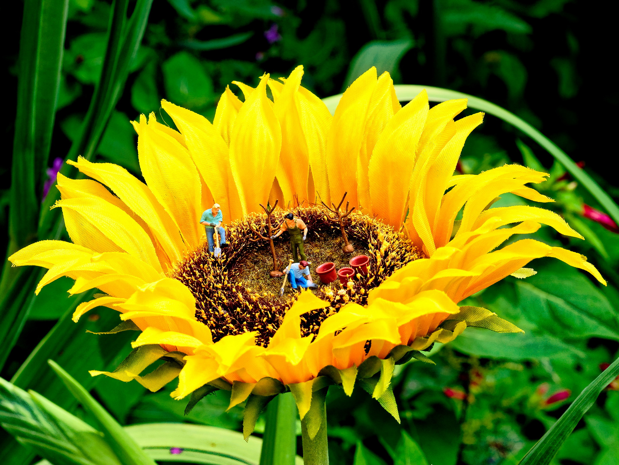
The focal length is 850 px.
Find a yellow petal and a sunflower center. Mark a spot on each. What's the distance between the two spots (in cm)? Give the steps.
Yellow petal: pixel (254, 149), depth ≈ 34.4 cm
Sunflower center: pixel (253, 282), depth ≈ 32.4 cm
Difference across the image ≈ 5.2 cm
Depth difference = 34.4 − 32.4 = 2.0 cm
Distance = √(difference across the image² + depth difference²) = √(5.2² + 2.0²) = 5.6 cm
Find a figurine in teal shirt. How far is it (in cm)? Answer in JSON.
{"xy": [213, 223], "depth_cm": 33.2}
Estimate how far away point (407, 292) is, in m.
0.264
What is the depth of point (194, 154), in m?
0.337
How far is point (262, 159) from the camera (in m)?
0.348
